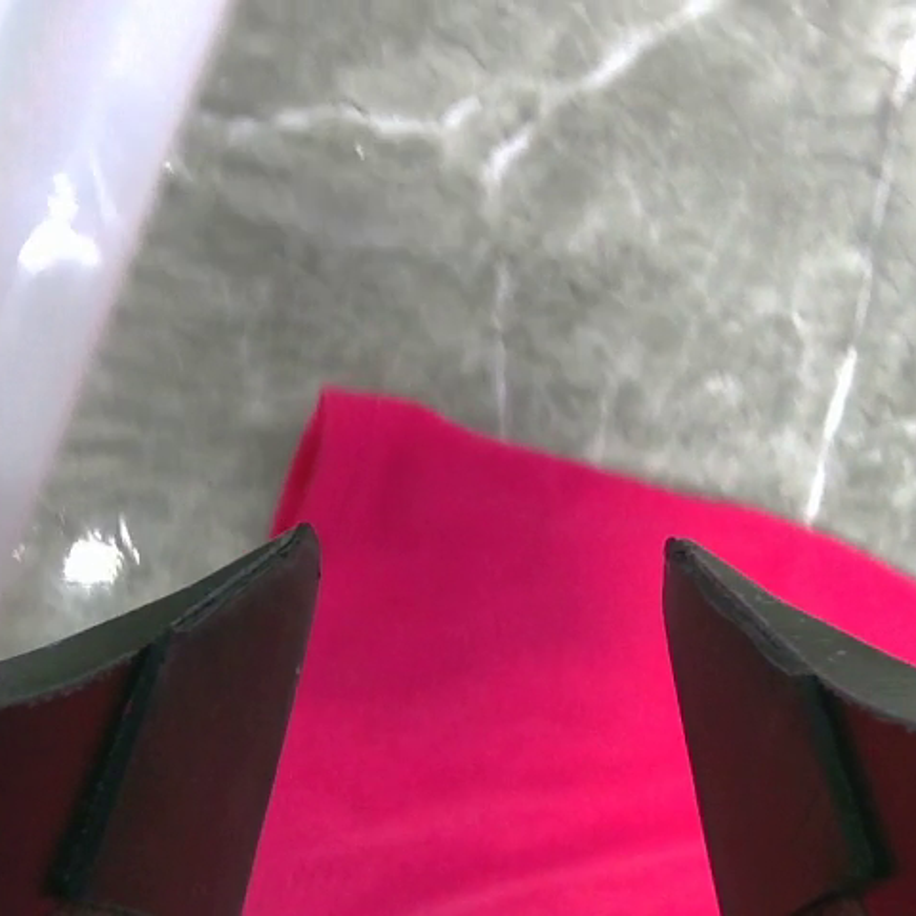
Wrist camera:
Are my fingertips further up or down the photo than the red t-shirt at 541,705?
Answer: up
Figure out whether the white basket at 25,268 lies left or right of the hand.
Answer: left
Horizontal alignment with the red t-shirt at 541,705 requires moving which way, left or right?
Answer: right
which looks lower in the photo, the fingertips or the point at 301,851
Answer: the point at 301,851
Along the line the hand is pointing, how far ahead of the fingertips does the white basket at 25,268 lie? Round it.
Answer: 6 centimeters
